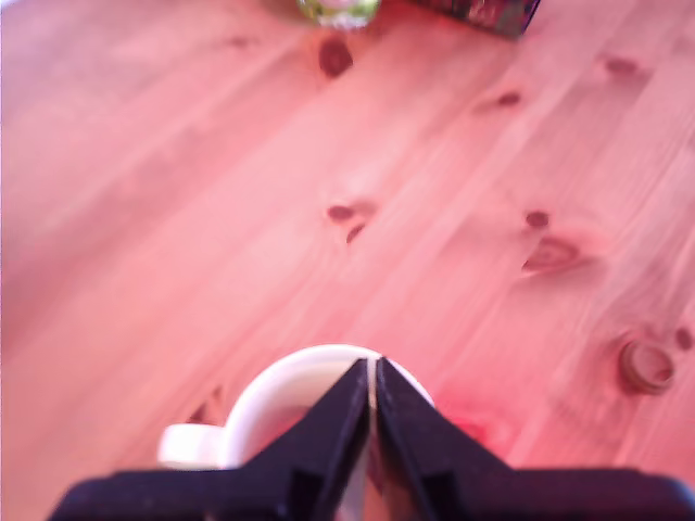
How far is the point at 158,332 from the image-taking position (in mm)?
269

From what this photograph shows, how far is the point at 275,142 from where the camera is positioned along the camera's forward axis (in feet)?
1.097

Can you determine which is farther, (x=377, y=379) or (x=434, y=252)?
(x=434, y=252)

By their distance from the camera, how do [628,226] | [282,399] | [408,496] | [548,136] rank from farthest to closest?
[548,136]
[628,226]
[282,399]
[408,496]

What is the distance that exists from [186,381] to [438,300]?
5.82 inches

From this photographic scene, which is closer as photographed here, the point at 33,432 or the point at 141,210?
the point at 33,432

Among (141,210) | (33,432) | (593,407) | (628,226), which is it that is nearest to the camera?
(33,432)

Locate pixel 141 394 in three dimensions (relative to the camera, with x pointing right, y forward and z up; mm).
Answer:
(-108, 254, -67)

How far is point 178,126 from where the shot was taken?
13.14 inches

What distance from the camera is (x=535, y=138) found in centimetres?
35.5

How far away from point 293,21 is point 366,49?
0.207 feet

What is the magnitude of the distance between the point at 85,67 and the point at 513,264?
325mm

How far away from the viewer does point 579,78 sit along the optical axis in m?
0.386

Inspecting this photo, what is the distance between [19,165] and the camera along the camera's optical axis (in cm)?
31.0

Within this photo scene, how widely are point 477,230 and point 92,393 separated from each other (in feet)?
0.785

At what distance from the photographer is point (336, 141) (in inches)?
13.35

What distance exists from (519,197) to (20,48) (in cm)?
37.1

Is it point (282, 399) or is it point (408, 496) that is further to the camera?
point (282, 399)

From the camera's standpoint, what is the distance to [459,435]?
0.282 ft

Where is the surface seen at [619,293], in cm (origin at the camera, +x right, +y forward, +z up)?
(16.5, 30.2, -1.8)

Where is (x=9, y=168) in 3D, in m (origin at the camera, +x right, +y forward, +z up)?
(-0.214, 0.308, 0.060)

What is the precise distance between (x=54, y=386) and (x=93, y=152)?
0.497 feet

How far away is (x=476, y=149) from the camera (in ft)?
1.135
